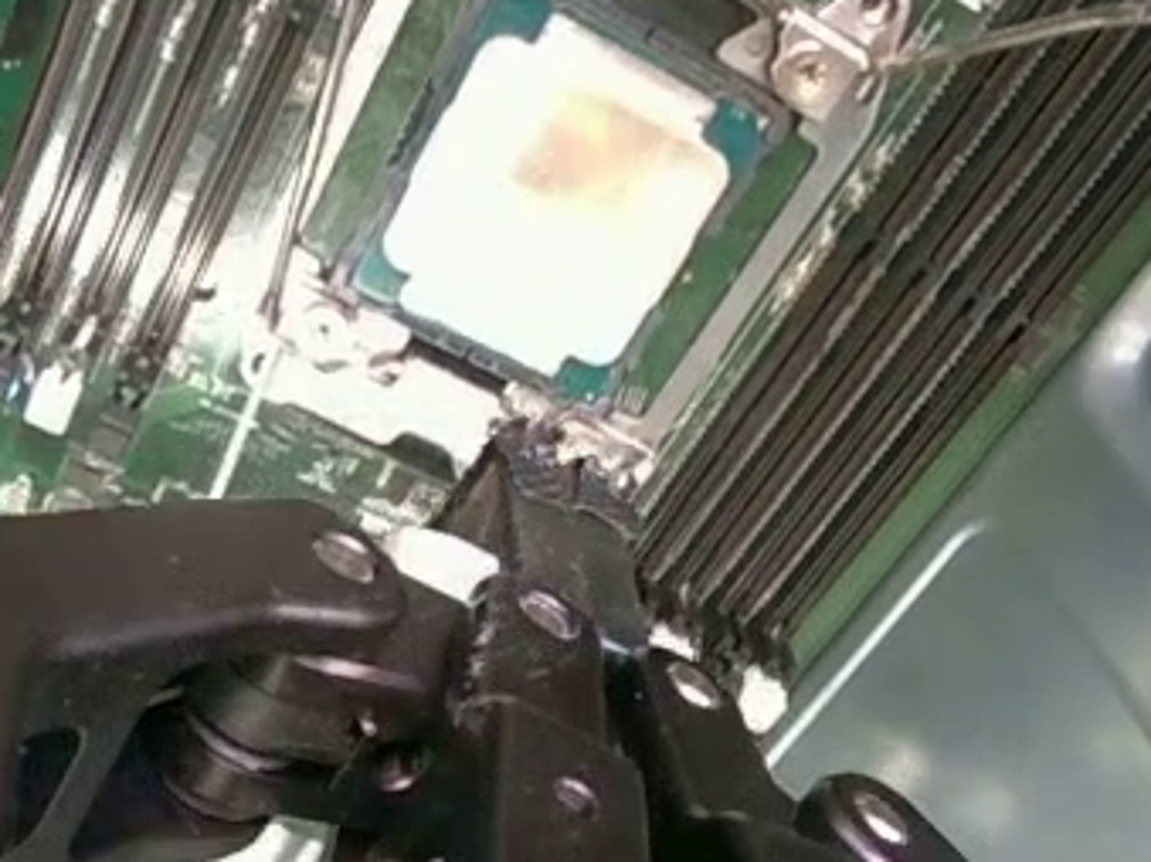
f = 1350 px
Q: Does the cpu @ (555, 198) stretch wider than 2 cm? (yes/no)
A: yes
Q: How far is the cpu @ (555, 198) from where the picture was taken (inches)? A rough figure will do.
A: 8 in
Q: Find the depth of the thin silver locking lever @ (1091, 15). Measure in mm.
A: 189 mm
